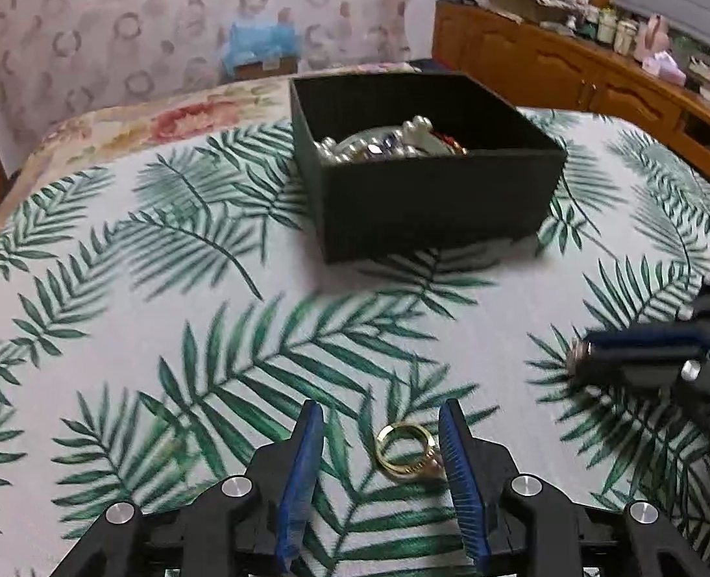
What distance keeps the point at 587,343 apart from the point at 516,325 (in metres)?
0.04

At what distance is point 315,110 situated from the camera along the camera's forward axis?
24.9 cm

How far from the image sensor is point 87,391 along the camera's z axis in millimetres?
144

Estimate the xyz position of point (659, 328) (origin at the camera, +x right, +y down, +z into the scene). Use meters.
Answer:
(0.119, 0.014, 0.124)

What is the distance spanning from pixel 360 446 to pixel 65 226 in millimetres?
248

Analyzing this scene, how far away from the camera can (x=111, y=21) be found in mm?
1286

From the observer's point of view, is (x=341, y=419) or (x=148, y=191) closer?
(x=341, y=419)

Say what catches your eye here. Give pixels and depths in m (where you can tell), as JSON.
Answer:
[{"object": "gold ring", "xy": [408, 471]}, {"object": "palm-leaf cloth", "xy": [187, 324], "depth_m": 0.170}, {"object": "black box", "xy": [434, 201], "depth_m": 0.180}]

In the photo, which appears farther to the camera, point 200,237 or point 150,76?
point 150,76

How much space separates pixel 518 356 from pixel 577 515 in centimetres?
10.3

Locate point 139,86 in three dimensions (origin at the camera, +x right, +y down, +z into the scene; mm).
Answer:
(-1073, -1001, 1577)

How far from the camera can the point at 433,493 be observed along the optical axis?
0.12m

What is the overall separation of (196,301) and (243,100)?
3.620ft

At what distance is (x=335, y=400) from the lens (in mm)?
146

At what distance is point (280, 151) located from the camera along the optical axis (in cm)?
27.7

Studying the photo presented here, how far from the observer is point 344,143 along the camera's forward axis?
22.1 cm

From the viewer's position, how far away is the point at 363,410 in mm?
143

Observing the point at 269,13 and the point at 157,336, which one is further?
the point at 269,13
